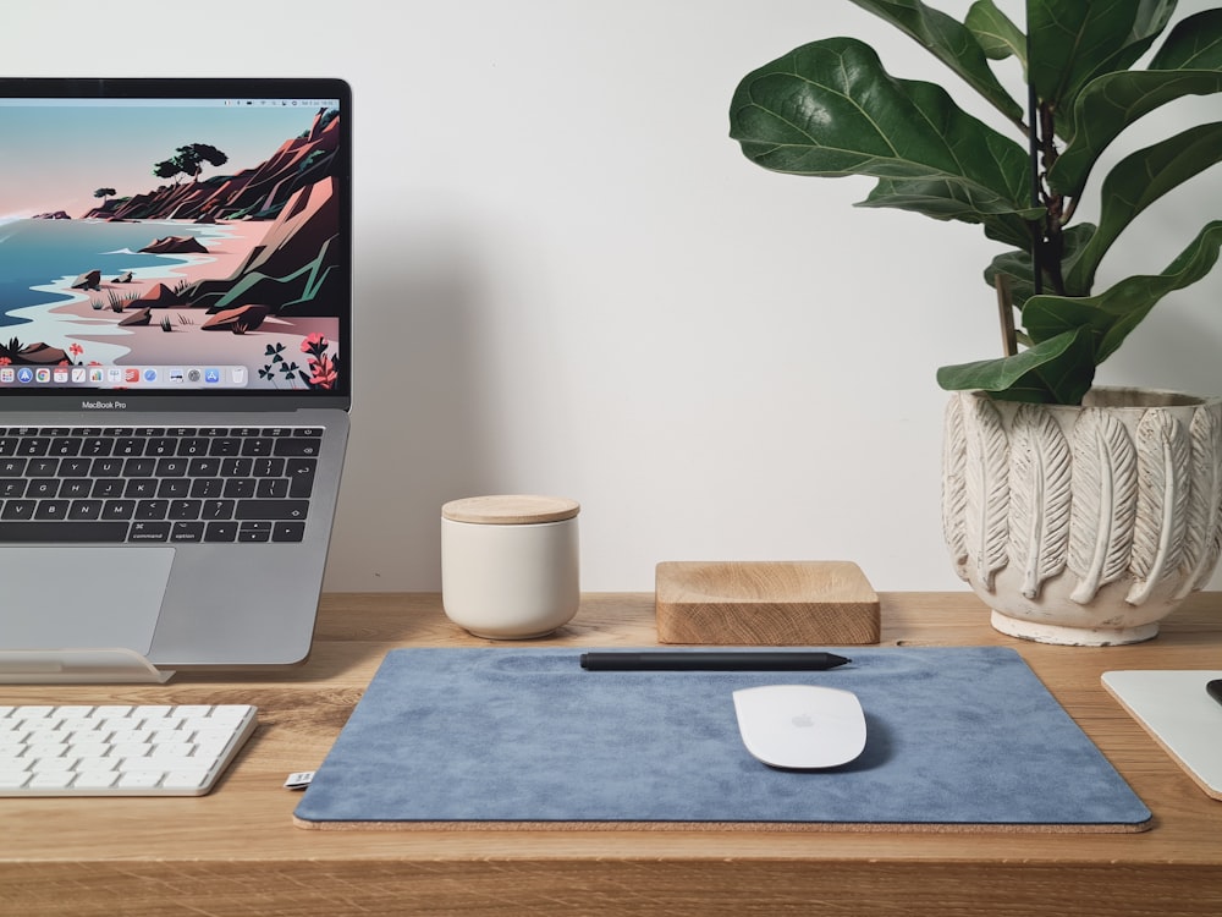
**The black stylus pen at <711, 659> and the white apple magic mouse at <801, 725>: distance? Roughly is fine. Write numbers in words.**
Four inches.

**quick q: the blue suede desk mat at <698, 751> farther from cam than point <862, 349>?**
No.

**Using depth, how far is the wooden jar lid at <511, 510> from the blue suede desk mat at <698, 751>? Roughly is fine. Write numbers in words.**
Nine inches.

